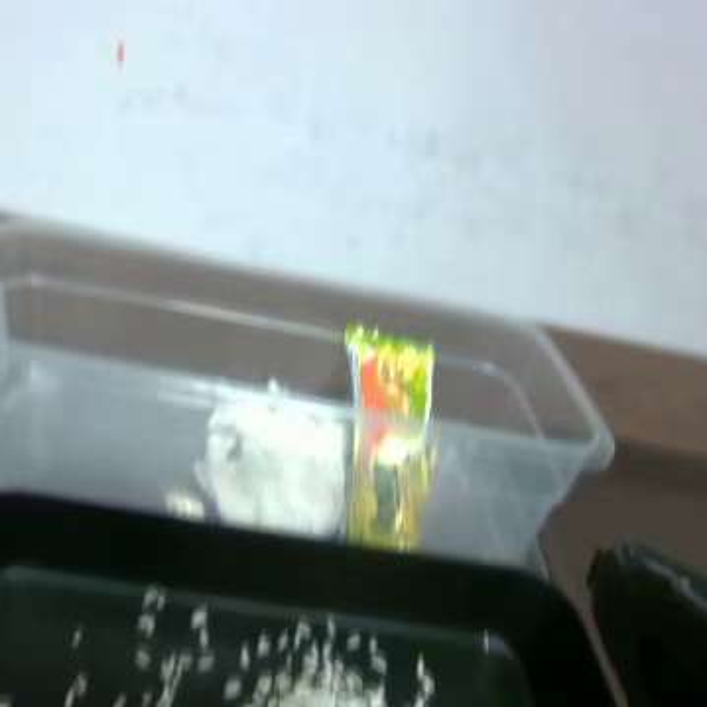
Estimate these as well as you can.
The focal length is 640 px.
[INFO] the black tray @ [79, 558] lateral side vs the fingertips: Left.
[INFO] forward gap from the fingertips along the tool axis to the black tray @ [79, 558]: 14.6 centimetres.
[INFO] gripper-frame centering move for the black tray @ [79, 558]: 9.3 centimetres left, 13.6 centimetres down.
